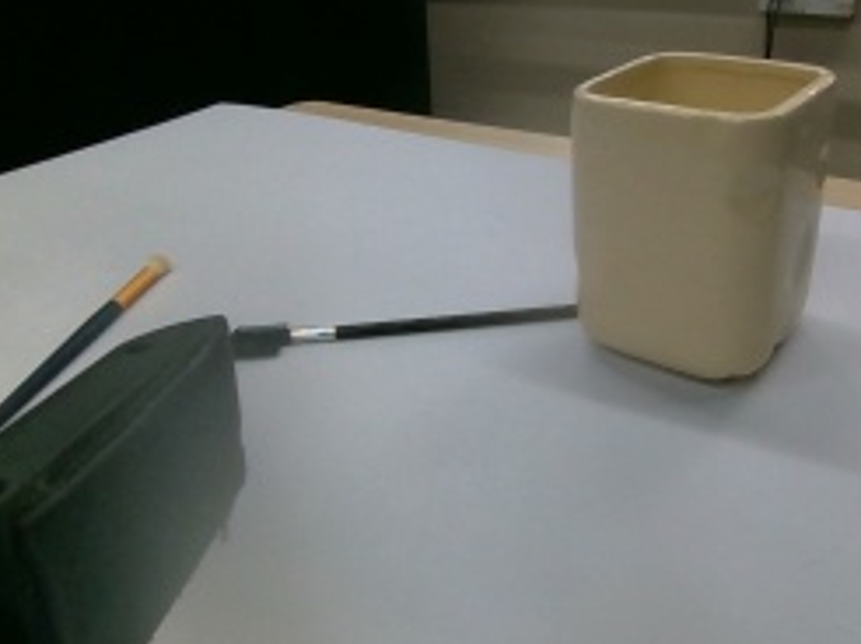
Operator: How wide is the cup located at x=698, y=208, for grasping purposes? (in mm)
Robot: 95 millimeters
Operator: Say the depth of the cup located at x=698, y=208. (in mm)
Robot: 263 millimeters
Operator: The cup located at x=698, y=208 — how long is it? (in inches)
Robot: 5.3 inches
